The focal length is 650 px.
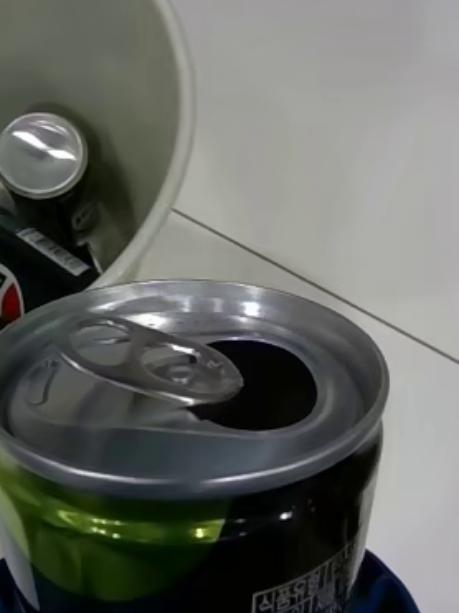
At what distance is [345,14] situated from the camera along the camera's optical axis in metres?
0.531

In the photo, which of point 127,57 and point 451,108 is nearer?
point 127,57

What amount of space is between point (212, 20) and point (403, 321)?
0.272 metres

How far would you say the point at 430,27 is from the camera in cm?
53.9

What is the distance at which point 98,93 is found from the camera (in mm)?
345

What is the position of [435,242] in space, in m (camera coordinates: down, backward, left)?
(-0.047, -0.494, -0.151)

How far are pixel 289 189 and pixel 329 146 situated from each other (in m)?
0.048

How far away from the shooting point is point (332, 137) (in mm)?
503

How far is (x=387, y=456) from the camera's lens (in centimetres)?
44.9

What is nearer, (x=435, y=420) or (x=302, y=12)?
(x=435, y=420)

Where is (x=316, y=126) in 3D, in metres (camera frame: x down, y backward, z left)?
(-0.135, -0.503, -0.064)

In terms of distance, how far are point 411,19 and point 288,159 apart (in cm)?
16.4

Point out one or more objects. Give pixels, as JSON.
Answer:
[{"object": "can", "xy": [187, 534]}]

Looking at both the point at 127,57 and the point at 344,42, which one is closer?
the point at 127,57

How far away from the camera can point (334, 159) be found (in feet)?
1.636

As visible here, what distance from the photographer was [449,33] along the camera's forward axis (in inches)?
21.26

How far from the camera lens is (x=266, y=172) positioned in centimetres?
48.8

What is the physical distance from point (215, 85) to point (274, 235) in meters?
0.126
